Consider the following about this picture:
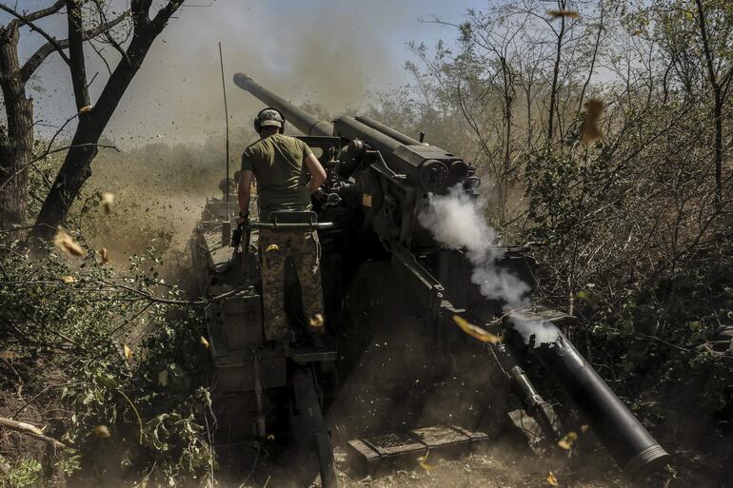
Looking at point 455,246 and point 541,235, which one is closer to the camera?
point 455,246

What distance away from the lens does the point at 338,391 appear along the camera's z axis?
655 cm

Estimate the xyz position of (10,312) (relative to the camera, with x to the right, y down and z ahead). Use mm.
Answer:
(-3417, 659, 6176)

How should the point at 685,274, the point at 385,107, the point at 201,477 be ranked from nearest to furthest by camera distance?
the point at 201,477, the point at 685,274, the point at 385,107

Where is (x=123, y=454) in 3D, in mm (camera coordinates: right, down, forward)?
(-2187, 1891, 5777)

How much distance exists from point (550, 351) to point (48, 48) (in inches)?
307

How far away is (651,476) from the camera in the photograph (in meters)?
5.36

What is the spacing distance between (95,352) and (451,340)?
11.2 ft

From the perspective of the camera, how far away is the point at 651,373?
639 cm

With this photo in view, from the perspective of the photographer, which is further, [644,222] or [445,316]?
[644,222]

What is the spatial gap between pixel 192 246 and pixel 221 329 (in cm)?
540

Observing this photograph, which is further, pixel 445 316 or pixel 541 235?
pixel 541 235

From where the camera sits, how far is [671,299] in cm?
673

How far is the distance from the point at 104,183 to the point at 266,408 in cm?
1219

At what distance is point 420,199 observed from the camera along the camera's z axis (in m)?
5.61

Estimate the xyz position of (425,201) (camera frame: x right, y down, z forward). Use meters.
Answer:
(0.52, -0.37, 5.62)

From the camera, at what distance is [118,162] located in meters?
20.6

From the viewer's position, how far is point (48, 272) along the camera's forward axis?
6562mm

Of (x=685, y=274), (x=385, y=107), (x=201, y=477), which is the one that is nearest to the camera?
(x=201, y=477)

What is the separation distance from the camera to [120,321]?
26.7ft

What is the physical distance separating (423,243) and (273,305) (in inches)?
57.8

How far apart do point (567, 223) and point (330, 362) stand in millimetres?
3182

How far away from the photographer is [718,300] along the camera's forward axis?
655cm
